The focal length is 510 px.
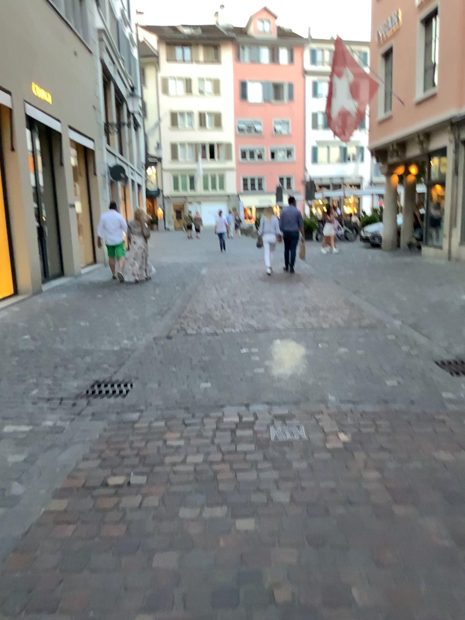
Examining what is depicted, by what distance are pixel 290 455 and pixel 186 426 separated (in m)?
0.79

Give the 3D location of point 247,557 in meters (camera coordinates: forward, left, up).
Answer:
(1.99, -0.06, -0.98)

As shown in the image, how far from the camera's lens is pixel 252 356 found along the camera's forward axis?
4.82 m

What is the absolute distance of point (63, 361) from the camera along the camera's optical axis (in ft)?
16.3

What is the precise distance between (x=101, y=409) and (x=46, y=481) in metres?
1.06

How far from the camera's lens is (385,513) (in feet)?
7.40

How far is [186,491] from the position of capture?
250cm

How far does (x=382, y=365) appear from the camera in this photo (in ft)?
14.5

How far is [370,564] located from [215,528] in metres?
0.65

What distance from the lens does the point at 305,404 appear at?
3.65 m

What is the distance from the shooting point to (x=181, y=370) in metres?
4.55

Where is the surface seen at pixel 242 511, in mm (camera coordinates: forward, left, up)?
(2314, -48, -934)

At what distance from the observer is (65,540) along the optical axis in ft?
7.15

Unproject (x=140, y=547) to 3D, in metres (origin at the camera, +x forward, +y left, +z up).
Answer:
(2.09, 0.37, -0.99)

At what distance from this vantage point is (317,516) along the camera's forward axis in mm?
2252

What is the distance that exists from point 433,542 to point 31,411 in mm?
2829

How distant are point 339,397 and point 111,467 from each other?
1739 millimetres
